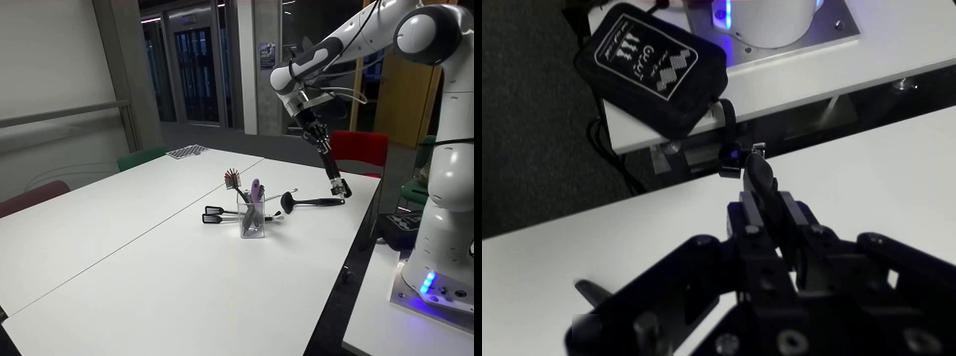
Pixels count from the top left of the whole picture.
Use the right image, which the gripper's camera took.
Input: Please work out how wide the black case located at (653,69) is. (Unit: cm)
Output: 14.7
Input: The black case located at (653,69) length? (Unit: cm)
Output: 21.4
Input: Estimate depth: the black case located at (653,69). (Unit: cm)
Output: 47.8
